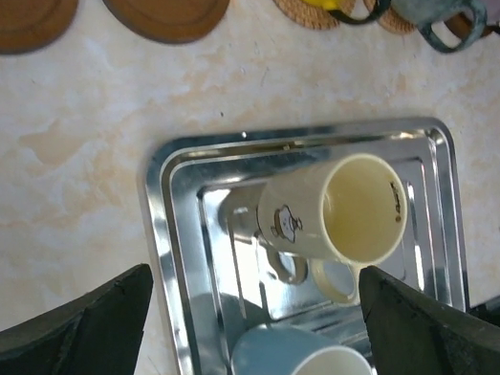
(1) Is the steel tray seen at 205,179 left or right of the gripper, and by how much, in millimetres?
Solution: That's 43 millimetres to the left.
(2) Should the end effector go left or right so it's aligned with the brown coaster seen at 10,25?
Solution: Left for the brown coaster seen at 10,25.
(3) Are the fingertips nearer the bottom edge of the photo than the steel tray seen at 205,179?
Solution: Yes.
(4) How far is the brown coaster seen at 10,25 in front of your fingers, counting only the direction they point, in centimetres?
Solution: The brown coaster seen at 10,25: 17.6 centimetres.
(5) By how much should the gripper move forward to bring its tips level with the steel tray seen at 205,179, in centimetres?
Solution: 14.9 centimetres or so.
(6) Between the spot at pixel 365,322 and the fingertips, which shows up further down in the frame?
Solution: The spot at pixel 365,322 is further down in the frame.
